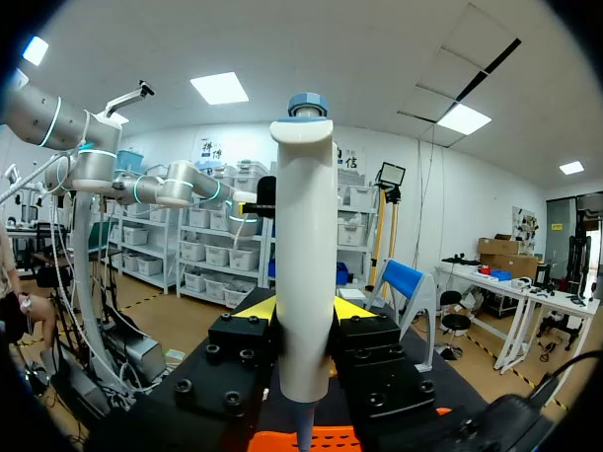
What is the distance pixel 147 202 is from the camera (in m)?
0.70

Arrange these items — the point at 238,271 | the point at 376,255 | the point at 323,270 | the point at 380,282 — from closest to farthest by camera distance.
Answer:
the point at 323,270 → the point at 380,282 → the point at 376,255 → the point at 238,271

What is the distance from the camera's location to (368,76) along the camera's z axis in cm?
159.2

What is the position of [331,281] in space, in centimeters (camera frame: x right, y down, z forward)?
(1.2, 2.2, 8.0)

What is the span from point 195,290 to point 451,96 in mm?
3833

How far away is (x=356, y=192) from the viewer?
7.200 feet

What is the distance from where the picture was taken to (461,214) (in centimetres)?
259.7

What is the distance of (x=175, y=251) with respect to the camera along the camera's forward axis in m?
2.67

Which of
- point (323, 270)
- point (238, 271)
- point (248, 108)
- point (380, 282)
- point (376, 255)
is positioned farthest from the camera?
point (248, 108)

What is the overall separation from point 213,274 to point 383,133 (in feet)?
10.29

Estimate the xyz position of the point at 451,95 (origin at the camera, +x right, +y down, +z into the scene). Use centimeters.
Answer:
(159.0, -138.7, 144.6)

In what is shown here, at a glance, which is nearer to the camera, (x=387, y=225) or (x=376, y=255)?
(x=376, y=255)

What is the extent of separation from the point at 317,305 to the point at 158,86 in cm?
299.2

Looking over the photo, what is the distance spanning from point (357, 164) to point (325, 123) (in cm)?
288.1

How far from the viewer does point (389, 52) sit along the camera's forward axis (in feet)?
3.88

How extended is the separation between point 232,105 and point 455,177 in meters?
3.54

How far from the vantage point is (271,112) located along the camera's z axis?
8.379 ft

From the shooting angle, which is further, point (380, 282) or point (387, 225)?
point (387, 225)

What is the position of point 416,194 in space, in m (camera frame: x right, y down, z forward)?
(1.659, -0.443, 2.646)

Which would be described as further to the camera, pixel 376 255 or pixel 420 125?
pixel 420 125

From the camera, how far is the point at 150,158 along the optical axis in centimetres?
294.6

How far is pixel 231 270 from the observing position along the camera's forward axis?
224.8 cm

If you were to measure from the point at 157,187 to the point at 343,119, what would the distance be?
8.503 ft
